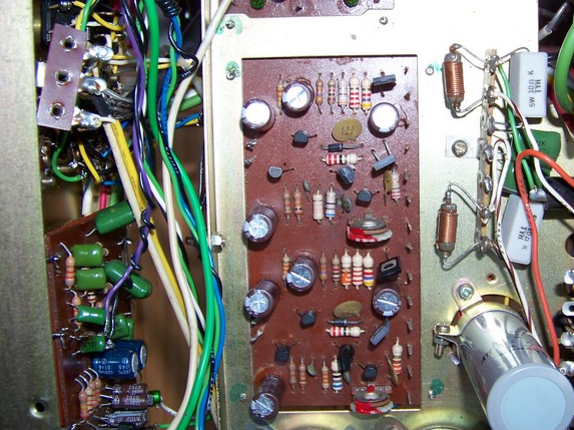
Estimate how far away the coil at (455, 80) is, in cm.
28.3
